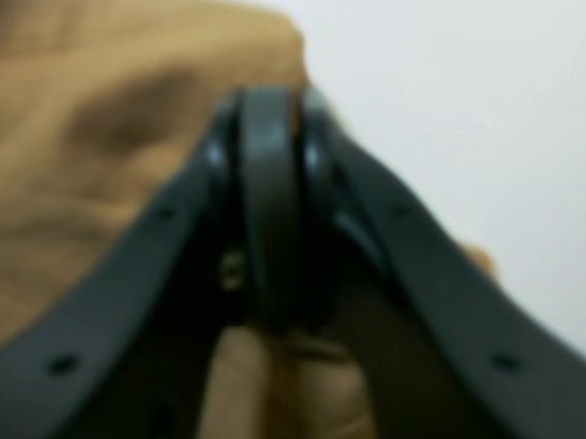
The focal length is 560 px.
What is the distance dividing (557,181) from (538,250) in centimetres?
2.1

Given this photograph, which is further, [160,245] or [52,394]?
[160,245]

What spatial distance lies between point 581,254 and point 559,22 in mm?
68

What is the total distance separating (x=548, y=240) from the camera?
6.48 inches

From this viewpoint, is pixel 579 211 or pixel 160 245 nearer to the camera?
pixel 160 245

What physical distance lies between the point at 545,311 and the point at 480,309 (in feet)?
0.371

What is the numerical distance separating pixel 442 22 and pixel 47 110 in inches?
4.25

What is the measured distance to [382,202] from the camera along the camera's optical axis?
87 millimetres

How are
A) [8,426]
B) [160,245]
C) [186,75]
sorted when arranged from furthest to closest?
1. [186,75]
2. [160,245]
3. [8,426]

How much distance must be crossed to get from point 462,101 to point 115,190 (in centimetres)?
9.8

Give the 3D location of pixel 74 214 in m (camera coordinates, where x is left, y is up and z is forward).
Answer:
(0.051, 0.001, 0.131)

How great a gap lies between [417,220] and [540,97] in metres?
0.099

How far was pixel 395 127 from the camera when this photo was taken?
15.8 cm

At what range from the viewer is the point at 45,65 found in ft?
0.442

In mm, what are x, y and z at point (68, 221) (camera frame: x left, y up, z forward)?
(52, 0, 131)

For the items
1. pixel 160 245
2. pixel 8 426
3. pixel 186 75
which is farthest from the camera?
pixel 186 75

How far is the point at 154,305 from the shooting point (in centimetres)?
6.8

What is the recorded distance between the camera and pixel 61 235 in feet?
0.430

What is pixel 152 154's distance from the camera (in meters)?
0.134

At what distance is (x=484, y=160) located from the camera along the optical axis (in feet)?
0.528

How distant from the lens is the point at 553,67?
15.9 cm

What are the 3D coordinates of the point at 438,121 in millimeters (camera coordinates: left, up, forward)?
(-41, 28, 159)

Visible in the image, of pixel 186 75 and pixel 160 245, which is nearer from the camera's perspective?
pixel 160 245
